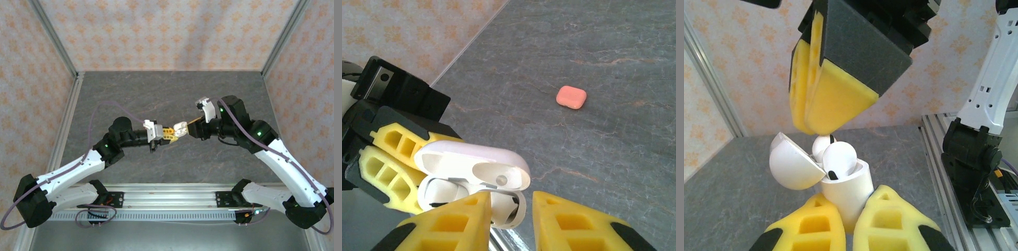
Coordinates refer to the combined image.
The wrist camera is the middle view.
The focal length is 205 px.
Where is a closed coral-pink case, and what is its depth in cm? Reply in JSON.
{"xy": [570, 97], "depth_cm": 42.8}
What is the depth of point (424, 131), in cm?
12.6
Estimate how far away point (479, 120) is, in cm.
53.3
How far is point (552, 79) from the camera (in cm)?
49.2
